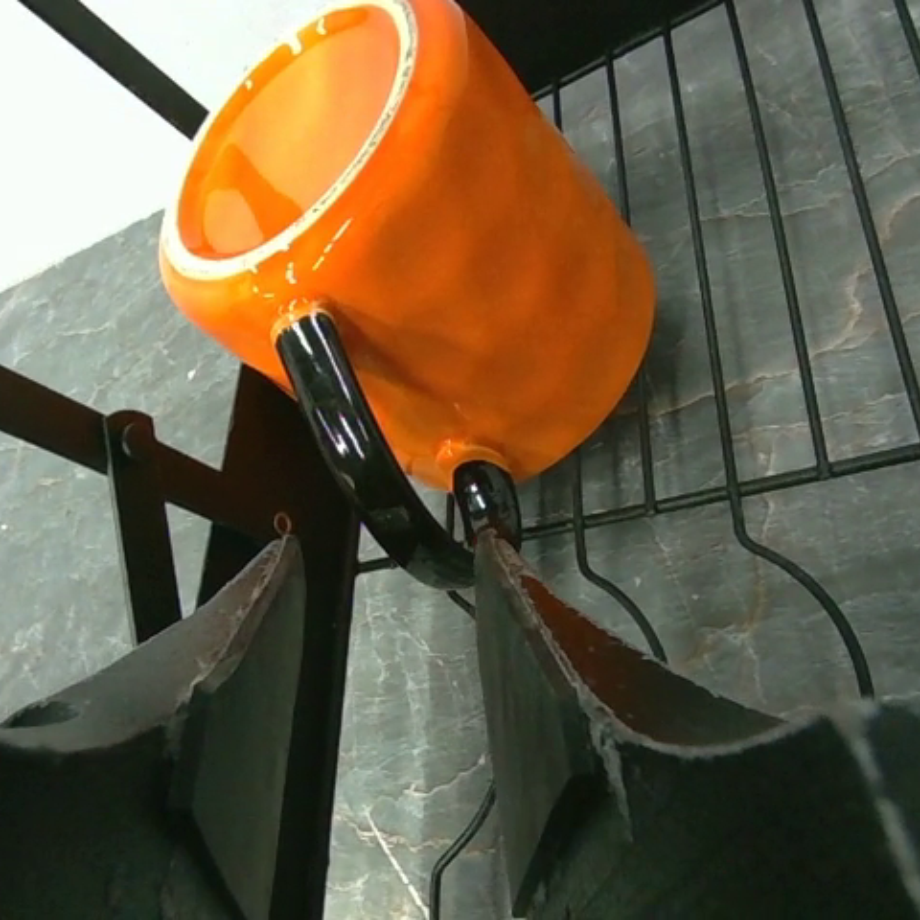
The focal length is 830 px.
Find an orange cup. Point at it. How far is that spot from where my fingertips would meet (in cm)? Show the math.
Where the fingertips would meet: at (387, 556), depth ≈ 15.0 cm
Orange cup: at (391, 202), depth ≈ 14.3 cm
Ahead = object depth - fingertip depth = 14.3 - 15.0 = -0.7 cm
Right of the fingertips ≈ 0.1 cm
Down from the fingertips ≈ -6.2 cm
Straight-line distance = √(ahead² + right² + down²) = √((-0.7)² + 0.1² + (-6.2)²) = 6.2 cm
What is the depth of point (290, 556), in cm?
13.3
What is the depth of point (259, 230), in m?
0.175
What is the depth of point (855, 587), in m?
0.171
